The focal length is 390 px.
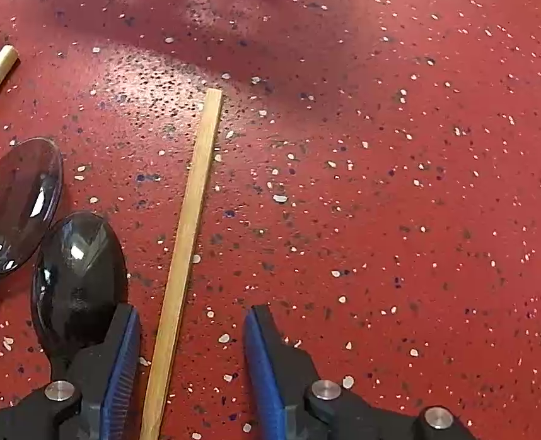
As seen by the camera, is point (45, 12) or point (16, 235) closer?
point (16, 235)

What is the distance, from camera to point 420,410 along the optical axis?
5.26 inches

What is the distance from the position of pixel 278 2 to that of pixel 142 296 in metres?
0.141

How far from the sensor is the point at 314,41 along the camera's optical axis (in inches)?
6.27

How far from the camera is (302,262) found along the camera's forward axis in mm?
136

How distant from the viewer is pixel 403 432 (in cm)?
7.1

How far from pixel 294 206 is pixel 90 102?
87 mm

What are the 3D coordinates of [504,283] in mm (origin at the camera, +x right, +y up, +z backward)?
(109, -28, -153)

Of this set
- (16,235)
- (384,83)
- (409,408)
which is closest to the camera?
(16,235)

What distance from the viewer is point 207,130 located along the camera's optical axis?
139 millimetres

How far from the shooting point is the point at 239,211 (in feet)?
0.445

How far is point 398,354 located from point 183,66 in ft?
0.456

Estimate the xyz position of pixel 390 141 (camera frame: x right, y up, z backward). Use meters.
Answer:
(0.051, 0.032, -0.155)

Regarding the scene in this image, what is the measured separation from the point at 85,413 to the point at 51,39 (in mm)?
150

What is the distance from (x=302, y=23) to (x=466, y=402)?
0.589ft

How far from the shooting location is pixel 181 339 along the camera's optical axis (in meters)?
0.123

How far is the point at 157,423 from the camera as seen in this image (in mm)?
111

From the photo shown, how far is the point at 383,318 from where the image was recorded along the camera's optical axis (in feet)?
0.453

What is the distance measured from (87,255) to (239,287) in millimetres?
52

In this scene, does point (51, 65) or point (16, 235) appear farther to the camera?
point (51, 65)

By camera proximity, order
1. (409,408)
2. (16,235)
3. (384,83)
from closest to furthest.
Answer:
1. (16,235)
2. (409,408)
3. (384,83)

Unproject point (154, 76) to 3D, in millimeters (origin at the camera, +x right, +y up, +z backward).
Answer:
(-44, 57, -141)

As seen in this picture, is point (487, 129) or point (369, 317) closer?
point (369, 317)
